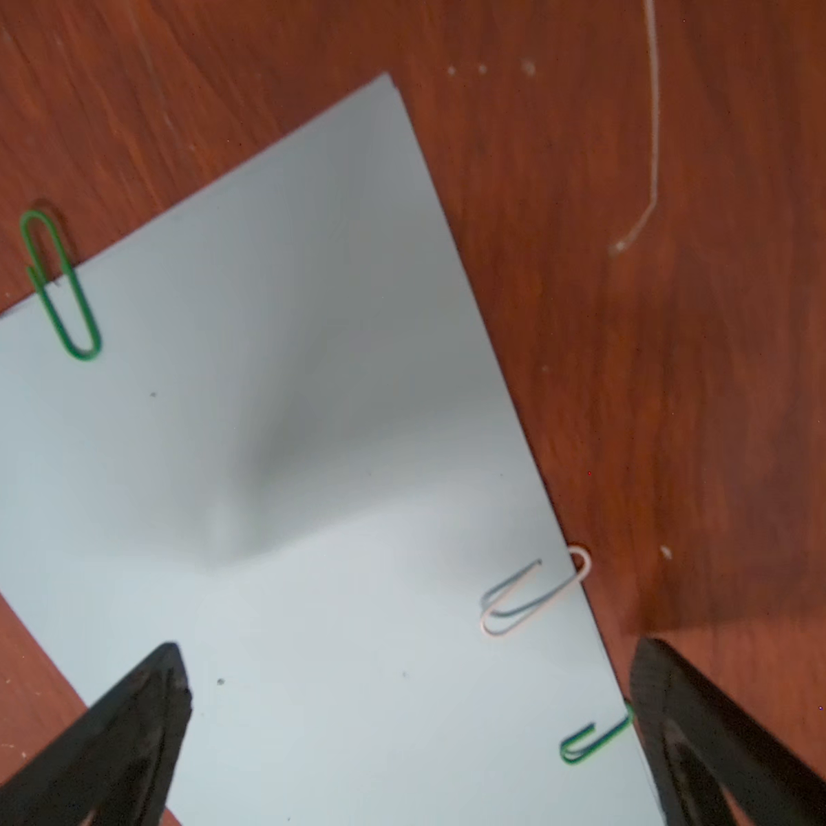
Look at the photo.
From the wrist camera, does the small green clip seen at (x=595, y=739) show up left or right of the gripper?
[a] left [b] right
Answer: b
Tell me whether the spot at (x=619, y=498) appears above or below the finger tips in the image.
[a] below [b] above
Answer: b
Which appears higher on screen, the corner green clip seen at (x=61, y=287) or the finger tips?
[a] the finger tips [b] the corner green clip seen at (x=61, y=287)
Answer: b
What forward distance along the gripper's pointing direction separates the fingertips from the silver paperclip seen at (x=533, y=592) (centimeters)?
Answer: 1.4 centimeters
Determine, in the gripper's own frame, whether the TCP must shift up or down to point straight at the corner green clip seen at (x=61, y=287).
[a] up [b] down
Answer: a
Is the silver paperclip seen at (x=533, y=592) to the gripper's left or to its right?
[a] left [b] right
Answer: b
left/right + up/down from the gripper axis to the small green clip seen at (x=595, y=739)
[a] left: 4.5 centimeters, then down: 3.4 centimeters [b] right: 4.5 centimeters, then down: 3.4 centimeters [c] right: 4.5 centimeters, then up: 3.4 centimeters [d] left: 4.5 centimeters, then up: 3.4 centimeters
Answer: b
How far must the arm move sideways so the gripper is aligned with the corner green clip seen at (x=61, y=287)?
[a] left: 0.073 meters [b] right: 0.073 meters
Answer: a
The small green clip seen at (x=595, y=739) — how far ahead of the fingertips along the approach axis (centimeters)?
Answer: 0.7 centimeters
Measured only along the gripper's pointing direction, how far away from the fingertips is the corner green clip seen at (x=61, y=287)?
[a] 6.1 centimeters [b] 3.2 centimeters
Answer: b
